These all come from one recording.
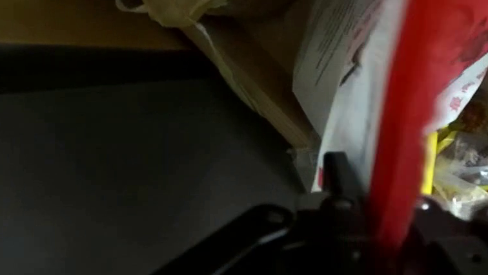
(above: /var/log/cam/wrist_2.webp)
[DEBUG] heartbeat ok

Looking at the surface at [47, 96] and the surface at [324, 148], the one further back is the surface at [47, 96].
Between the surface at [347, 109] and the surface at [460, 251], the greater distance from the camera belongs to the surface at [347, 109].
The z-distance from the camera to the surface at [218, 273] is 0.098 m.
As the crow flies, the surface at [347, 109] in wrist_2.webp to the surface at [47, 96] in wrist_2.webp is 0.139 m.
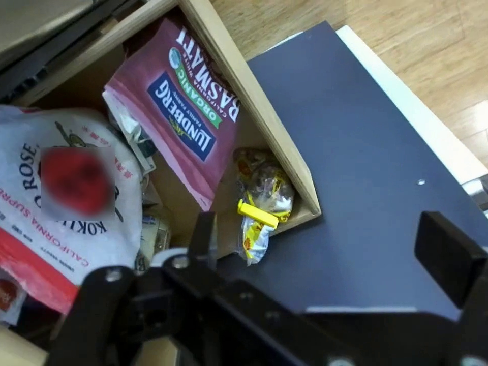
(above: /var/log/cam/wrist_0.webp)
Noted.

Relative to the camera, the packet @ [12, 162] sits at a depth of 0.317 m.
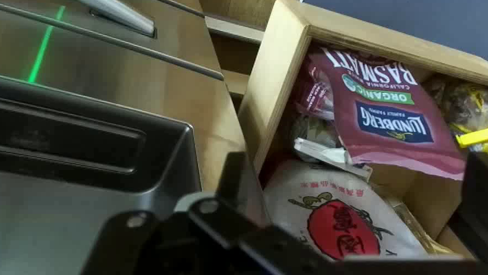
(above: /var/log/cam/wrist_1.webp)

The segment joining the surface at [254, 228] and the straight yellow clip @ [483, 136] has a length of 0.469 m.
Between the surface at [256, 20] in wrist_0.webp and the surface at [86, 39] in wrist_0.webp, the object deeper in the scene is the surface at [256, 20] in wrist_0.webp.
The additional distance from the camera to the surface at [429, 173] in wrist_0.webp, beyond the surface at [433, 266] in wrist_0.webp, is 0.357 m.
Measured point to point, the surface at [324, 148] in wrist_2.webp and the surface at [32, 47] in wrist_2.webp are 0.137 m apart.
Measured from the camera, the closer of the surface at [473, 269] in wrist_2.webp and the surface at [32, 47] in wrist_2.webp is the surface at [473, 269] in wrist_2.webp.
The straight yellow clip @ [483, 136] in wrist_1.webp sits 0.470 m from the camera.
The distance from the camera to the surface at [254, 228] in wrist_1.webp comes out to 0.102 m.
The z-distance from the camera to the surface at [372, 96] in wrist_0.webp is 0.704 m.
